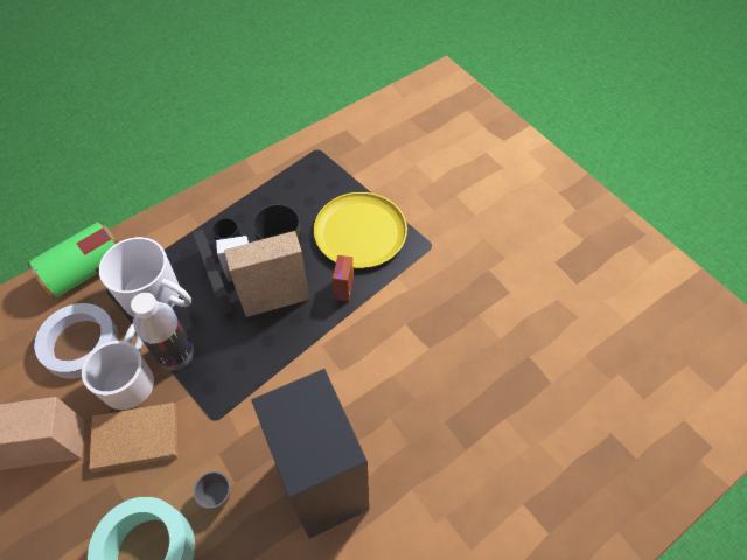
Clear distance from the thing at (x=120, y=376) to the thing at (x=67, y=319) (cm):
1.3cm
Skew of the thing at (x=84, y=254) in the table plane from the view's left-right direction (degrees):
41 degrees
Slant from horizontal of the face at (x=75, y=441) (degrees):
90 degrees
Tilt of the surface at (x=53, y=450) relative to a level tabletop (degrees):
90 degrees
